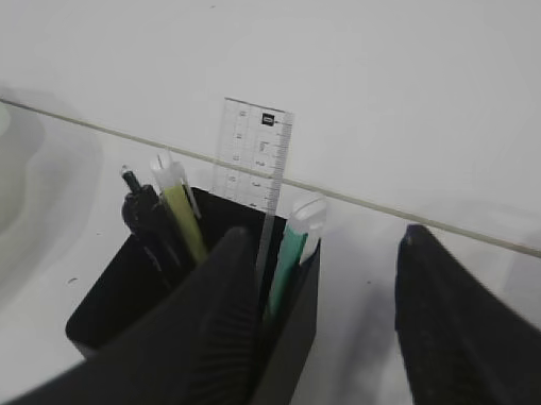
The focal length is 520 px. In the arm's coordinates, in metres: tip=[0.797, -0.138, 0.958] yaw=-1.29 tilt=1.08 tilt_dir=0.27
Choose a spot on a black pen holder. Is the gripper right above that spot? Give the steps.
Black pen holder: pixel (129, 289)
Where the gripper would land: (308, 402)
Error right in the image ≈ -0.077 m
Error up in the image ≈ 0.028 m
Image right, in the arm's axes = (cos(yaw), sin(yaw)) = (cos(-1.29), sin(-1.29)) = (0.277, -0.961)
Image up, in the arm's axes = (-sin(yaw), cos(yaw)) = (0.961, 0.277)
Move = error right × image right + error up × image up = -0.077 × (0.277, -0.961) + 0.028 × (0.961, 0.277) = (0.006, 0.082) m
New position = tip + move = (0.797, -0.138) + (0.006, 0.082) = (0.803, -0.056) m
Distance to move = √(0.006² + 0.082²) = 0.082 m
Lined up (within 0.02 m)? 0.082 ≥ 0.02, so no
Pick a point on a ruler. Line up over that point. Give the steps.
Ruler: pixel (254, 140)
Where the gripper would land: (308, 402)
Error right in the image ≈ -0.025 m
Error up in the image ≈ 0.075 m
Image right, in the arm's axes = (cos(yaw), sin(yaw)) = (cos(-1.29), sin(-1.29)) = (0.277, -0.961)
Image up, in the arm's axes = (-sin(yaw), cos(yaw)) = (0.961, 0.277)
Move = error right × image right + error up × image up = -0.025 × (0.277, -0.961) + 0.075 × (0.961, 0.277) = (0.065, 0.045) m
New position = tip + move = (0.797, -0.138) + (0.065, 0.045) = (0.862, -0.093) m
Distance to move = √(0.065² + 0.045²) = 0.079 m
Lined up before the move (within 0.02 m)? 0.079 ≥ 0.02, so no
